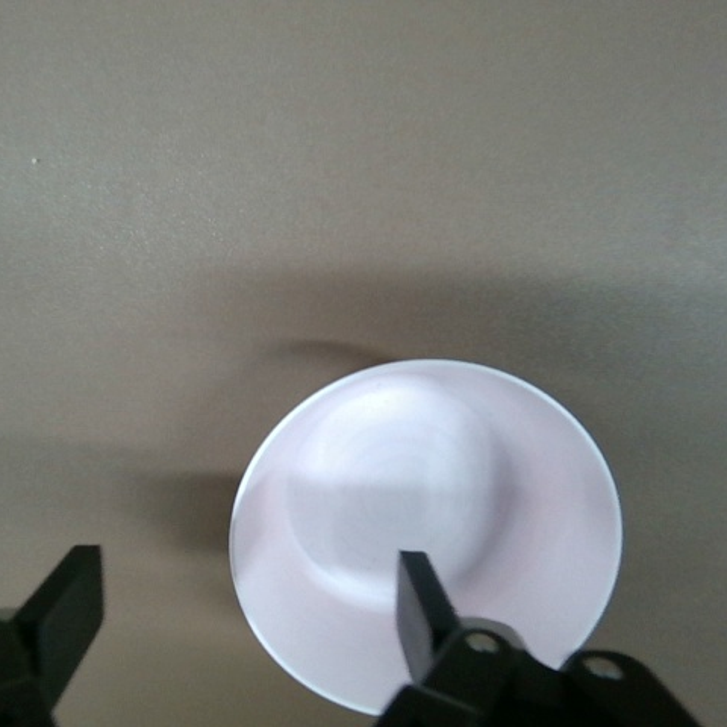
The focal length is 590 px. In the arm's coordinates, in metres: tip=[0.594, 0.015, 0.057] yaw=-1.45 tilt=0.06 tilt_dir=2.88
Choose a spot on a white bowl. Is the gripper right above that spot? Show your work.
White bowl: pixel (452, 461)
Where the gripper would land: (258, 535)
Offset right in the image ≈ 0.071 m
Offset up in the image ≈ 0.020 m
Image right, in the arm's axes = (cos(yaw), sin(yaw)) = (cos(-1.45), sin(-1.45)) = (0.121, -0.993)
Image up, in the arm's axes = (-sin(yaw), cos(yaw)) = (0.993, 0.121)
Move = offset right × image right + offset up × image up = 0.071 × (0.121, -0.993) + 0.020 × (0.993, 0.121) = (0.028, -0.068) m
Goal = tip + move = (0.594, 0.015) + (0.028, -0.068) = (0.622, -0.053) m
Distance to move = √(0.028² + (-0.068)²) = 0.074 m
Lined up (within 0.02 m)? 0.074 ≥ 0.02, so no
